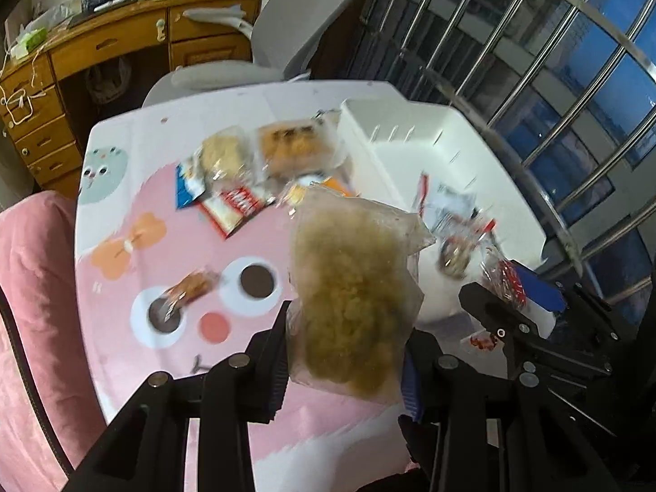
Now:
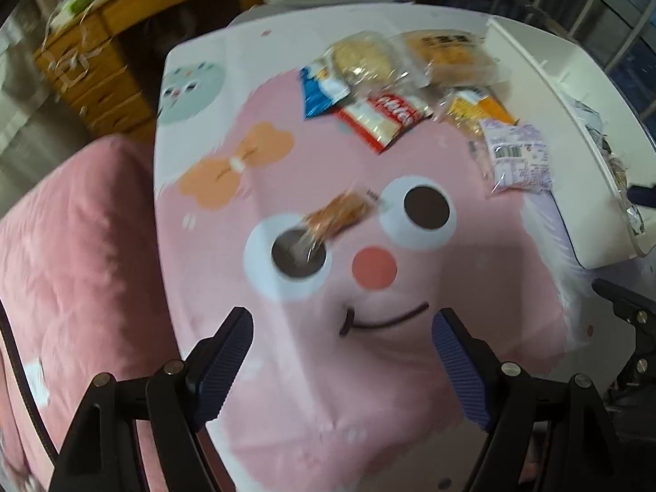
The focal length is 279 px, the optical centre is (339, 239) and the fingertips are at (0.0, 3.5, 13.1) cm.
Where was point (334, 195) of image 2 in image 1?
[187, 274]
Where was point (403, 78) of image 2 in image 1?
[248, 174]
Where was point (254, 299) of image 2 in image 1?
[138, 346]
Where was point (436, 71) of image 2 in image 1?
[275, 165]
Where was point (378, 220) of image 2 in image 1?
[218, 292]
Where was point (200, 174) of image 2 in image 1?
[105, 251]
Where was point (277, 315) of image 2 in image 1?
[152, 358]
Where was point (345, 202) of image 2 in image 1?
[192, 280]
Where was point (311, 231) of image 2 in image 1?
[169, 299]
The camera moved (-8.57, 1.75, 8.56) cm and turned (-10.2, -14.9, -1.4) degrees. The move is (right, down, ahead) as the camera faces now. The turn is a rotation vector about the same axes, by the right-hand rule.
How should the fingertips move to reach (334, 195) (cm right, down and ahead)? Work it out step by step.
In image 1: (187, 274)
Lens distortion: too large to triangulate
Depth: about 22.7 cm
Right of the camera = (x - centre x) * depth / focal length = (334 - 339) * 22.7 / 279 = -0.4 cm
Down from the camera = (y - centre y) * depth / focal length = (195 - 239) * 22.7 / 279 = -3.6 cm
Offset = (right, down, depth) - fingertips = (-0.4, -3.6, 22.7) - (0.0, 3.5, 13.1) = (-0.4, -7.1, 9.6) cm
Is that point where the fingertips would close? no
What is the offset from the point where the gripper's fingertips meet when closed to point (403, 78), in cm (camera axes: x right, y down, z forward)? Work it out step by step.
In image 1: (248, 174)
Lens distortion: too large to triangulate
Depth: about 23.1 cm
Right of the camera: about 6.2 cm
Down from the camera: about -15.5 cm
Offset = (right, down, depth) - fingertips = (6.2, -15.5, 23.1) - (0.0, 3.5, 13.1) = (6.2, -19.0, 10.0) cm
Is that point where the fingertips would close? no
